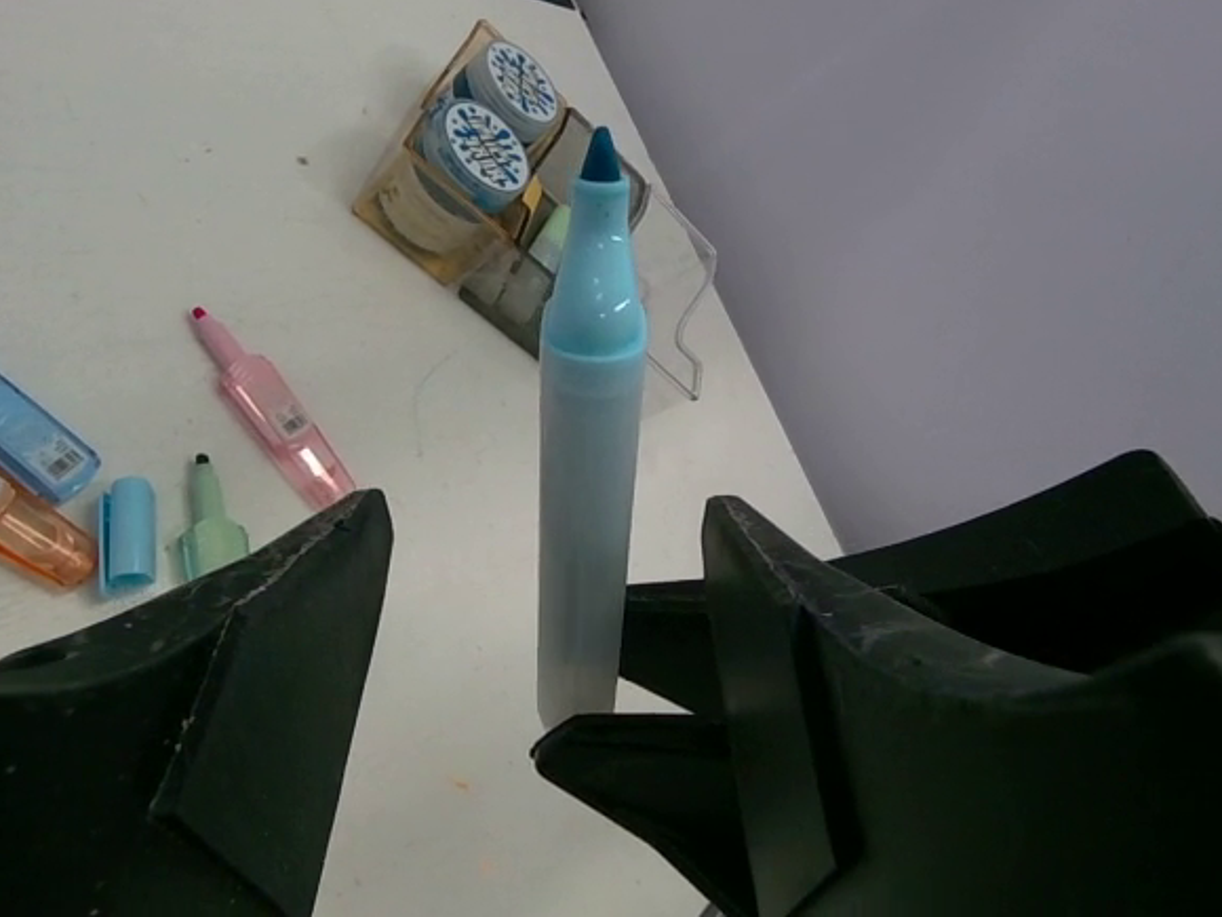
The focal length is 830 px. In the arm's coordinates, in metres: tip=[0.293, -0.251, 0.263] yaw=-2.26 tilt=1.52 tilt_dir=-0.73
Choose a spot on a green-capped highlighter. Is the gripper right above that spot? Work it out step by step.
Green-capped highlighter: pixel (215, 538)
Where the gripper would land: (92, 748)
Offset right in the image ≈ 0.017 m
Offset up in the image ≈ 0.084 m
Image right, in the arm's axes = (cos(yaw), sin(yaw)) = (cos(-2.26), sin(-2.26)) = (-0.636, -0.772)
Image up, in the arm's axes = (-sin(yaw), cos(yaw)) = (0.772, -0.636)
Move = offset right × image right + offset up × image up = 0.017 × (-0.636, -0.772) + 0.084 × (0.772, -0.636) = (0.054, -0.067) m
Target = tip + move = (0.293, -0.251) + (0.054, -0.067) = (0.347, -0.318) m
Distance to move = √(0.054² + (-0.067)²) = 0.086 m
Lined up (within 0.02 m)? 0.086 ≥ 0.02, so no
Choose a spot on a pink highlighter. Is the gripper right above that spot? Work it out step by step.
Pink highlighter: pixel (253, 384)
Where the gripper would land: (92, 748)
Offset right in the image ≈ 0.013 m
Offset up in the image ≈ 0.159 m
Image right, in the arm's axes = (cos(yaw), sin(yaw)) = (cos(-2.26), sin(-2.26)) = (-0.636, -0.772)
Image up, in the arm's axes = (-sin(yaw), cos(yaw)) = (0.772, -0.636)
Move = offset right × image right + offset up × image up = 0.013 × (-0.636, -0.772) + 0.159 × (0.772, -0.636) = (0.114, -0.111) m
Target = tip + move = (0.293, -0.251) + (0.114, -0.111) = (0.407, -0.362) m
Distance to move = √(0.114² + (-0.111)²) = 0.159 m
Lined up (within 0.02 m)? 0.159 ≥ 0.02, so no
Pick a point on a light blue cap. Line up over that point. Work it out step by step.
Light blue cap: pixel (127, 528)
Where the gripper would land: (92, 748)
Offset right in the image ≈ -0.018 m, ignoring height (the point only appears right of the landing spot because of the viewpoint)
Offset up in the image ≈ 0.073 m
Image right, in the arm's axes = (cos(yaw), sin(yaw)) = (cos(-2.26), sin(-2.26)) = (-0.636, -0.772)
Image up, in the arm's axes = (-sin(yaw), cos(yaw)) = (0.772, -0.636)
Move = offset right × image right + offset up × image up = -0.018 × (-0.636, -0.772) + 0.073 × (0.772, -0.636) = (0.068, -0.033) m
Target = tip + move = (0.293, -0.251) + (0.068, -0.033) = (0.361, -0.284) m
Distance to move = √(0.068² + (-0.033)²) = 0.076 m
Lined up already (within 0.02 m)? 0.076 ≥ 0.02, so no
